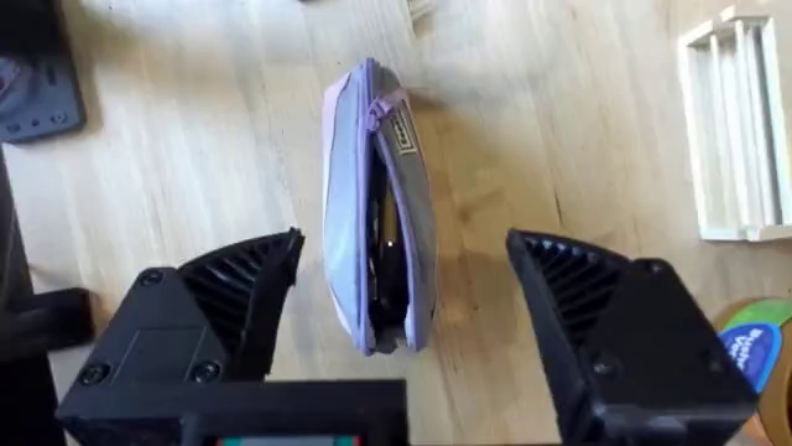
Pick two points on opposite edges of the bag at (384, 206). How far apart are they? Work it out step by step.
True size ~ 7.5 cm
Edge pixels: (324, 206), (431, 206)
Apparent size = 431 - 324 = 107 px
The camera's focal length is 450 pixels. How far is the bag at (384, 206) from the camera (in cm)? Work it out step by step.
Depth = focal length * true size / apparent size = 450 * 7.5 / 107 = 31.5 cm
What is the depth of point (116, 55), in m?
0.391
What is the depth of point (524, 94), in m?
0.408
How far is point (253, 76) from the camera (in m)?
0.395
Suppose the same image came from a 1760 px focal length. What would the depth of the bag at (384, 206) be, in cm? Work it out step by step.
Depth = focal length * true size / apparent size = 1760 * 7.5 / 107 = 123.4 cm
